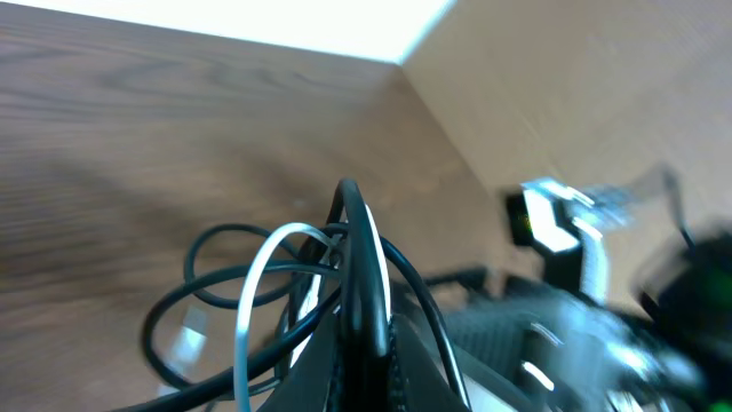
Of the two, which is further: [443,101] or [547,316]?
[443,101]

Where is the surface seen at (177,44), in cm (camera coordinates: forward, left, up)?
(51.6, 26.8, 22.7)

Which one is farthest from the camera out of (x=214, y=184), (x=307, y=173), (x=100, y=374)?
(x=307, y=173)

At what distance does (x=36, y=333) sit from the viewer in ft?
0.88

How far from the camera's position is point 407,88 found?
928mm

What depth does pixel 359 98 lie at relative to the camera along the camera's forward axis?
0.75 metres

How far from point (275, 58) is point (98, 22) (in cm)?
25.7

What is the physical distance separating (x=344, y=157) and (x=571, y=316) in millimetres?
476

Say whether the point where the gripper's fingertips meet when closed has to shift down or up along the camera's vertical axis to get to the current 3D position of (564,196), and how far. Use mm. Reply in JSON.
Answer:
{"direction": "up", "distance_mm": 40}

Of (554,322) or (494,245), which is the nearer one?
(554,322)

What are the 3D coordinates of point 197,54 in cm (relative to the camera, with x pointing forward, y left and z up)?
(52.9, 24.7, 21.8)

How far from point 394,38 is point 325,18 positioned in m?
0.24

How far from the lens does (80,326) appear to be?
11.24 inches

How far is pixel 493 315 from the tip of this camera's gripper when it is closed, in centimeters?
10.5

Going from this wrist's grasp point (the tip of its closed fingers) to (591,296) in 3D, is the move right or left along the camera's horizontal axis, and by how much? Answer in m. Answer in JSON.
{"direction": "right", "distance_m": 0.120}

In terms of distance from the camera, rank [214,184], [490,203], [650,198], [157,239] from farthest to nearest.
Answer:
[490,203] → [650,198] → [214,184] → [157,239]

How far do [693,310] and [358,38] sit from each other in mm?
755

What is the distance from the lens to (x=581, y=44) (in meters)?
0.72

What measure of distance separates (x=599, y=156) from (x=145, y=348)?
0.81m

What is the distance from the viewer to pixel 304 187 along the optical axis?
0.52 m

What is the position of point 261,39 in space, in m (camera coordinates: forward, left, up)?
(0.644, 0.188, 0.291)

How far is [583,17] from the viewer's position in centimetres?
70.8

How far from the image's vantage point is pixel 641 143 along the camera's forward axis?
0.70 m

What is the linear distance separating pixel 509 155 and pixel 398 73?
13.72 inches

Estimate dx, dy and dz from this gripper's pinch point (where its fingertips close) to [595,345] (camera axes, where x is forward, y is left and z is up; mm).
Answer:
(87, -113, -35)

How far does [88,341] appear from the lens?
28.3cm

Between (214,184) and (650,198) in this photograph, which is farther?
(650,198)
